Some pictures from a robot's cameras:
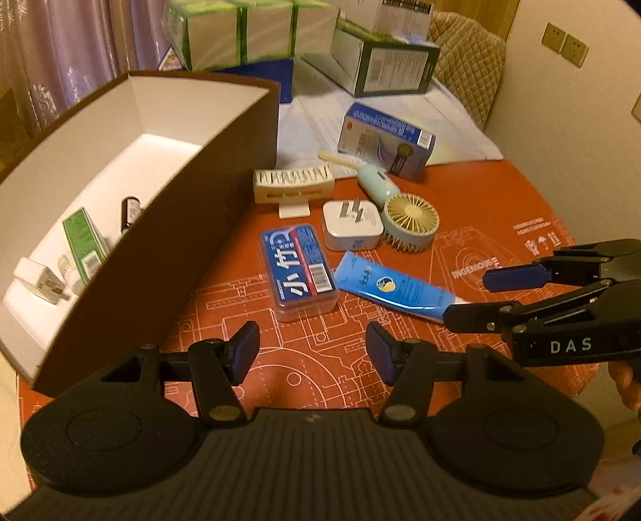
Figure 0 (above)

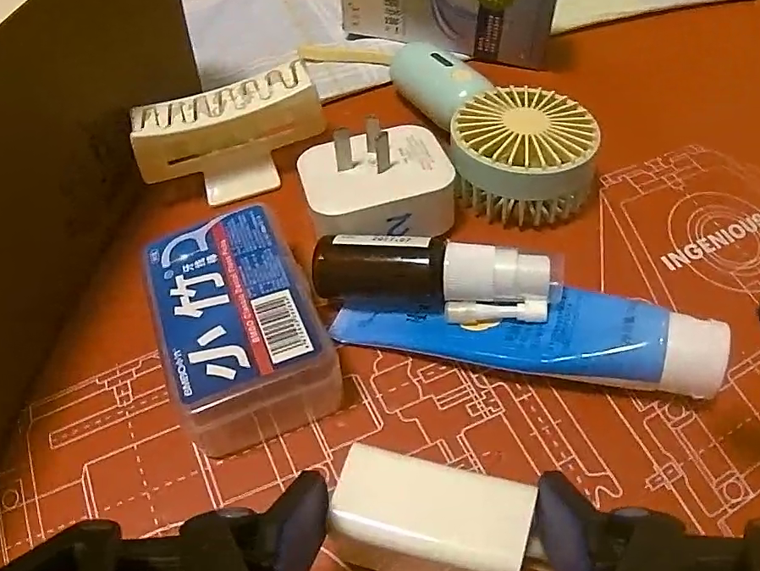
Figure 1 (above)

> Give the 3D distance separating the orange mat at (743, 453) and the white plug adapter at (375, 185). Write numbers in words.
seven inches
